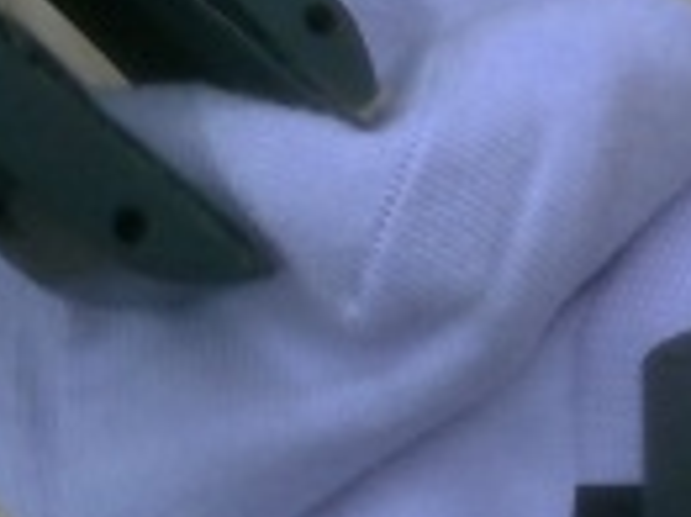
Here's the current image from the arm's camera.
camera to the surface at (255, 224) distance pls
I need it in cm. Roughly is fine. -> 11 centimeters.
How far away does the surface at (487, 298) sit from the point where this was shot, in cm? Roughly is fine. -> 11 centimeters.
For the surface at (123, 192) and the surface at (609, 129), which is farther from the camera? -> The surface at (609, 129).
